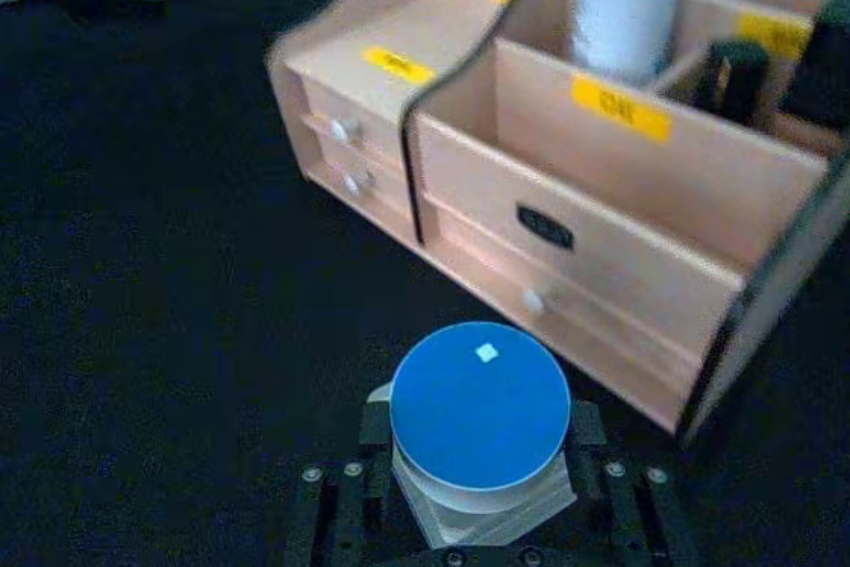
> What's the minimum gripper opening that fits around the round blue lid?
0.045 metres.
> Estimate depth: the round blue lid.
0.148 metres.
